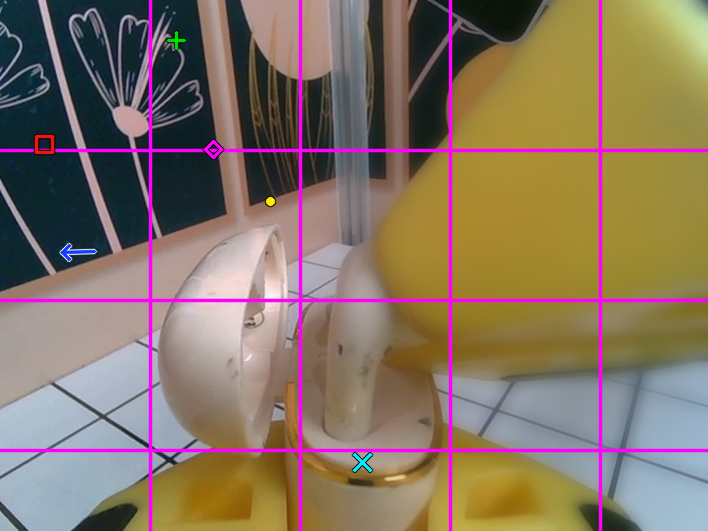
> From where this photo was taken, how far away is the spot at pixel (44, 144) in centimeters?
45.8 centimeters
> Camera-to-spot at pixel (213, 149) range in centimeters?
62.5 centimeters
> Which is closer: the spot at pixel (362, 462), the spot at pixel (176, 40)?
the spot at pixel (362, 462)
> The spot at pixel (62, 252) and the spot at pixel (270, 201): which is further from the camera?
the spot at pixel (270, 201)
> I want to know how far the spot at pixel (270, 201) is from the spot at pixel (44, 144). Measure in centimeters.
32.2 centimeters
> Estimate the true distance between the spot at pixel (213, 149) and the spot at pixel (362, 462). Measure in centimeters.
61.8 centimeters
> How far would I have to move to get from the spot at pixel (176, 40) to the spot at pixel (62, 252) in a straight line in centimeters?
26.9 centimeters
